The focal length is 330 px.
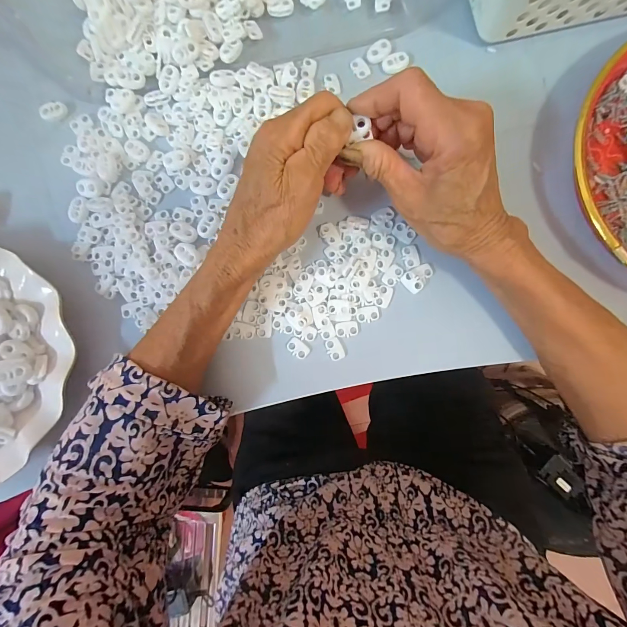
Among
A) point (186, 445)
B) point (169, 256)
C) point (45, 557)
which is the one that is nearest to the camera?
point (45, 557)

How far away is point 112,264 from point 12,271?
0.231ft

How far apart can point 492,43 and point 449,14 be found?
43mm

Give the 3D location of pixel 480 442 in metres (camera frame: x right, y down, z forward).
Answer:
(0.225, 0.174, 0.449)

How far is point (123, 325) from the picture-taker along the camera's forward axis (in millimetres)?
273

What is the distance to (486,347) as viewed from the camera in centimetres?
26.5

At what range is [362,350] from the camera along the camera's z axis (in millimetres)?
268

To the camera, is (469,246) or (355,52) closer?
(469,246)

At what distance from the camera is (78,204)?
0.28m

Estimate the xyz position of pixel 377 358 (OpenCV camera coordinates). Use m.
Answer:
(0.052, 0.036, 0.267)

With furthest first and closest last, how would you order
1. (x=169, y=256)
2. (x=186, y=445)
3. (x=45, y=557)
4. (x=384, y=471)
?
1. (x=384, y=471)
2. (x=169, y=256)
3. (x=186, y=445)
4. (x=45, y=557)

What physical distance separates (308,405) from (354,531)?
18.7cm

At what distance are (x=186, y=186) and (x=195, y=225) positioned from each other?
0.118 feet

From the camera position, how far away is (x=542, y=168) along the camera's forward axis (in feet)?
0.88

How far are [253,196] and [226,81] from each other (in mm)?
152

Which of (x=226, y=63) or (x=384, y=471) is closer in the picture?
(x=226, y=63)

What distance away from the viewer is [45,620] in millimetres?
162

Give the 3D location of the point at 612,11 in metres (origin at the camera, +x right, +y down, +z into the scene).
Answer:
(0.234, -0.236, 0.260)

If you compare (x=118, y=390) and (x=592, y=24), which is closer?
(x=118, y=390)

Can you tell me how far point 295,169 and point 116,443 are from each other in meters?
0.20

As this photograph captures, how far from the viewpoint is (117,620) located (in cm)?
18.6

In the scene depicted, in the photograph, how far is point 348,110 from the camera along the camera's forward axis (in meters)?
0.21

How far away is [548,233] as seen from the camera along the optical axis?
0.27 m
